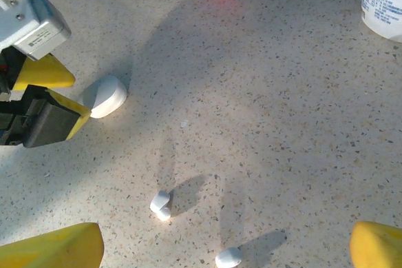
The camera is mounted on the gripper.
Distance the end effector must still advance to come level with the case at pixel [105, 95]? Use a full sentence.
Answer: The along-axis distance from the fingertips to the case at pixel [105, 95] works out to 23.6 centimetres.
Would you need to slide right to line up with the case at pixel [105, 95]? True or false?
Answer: false
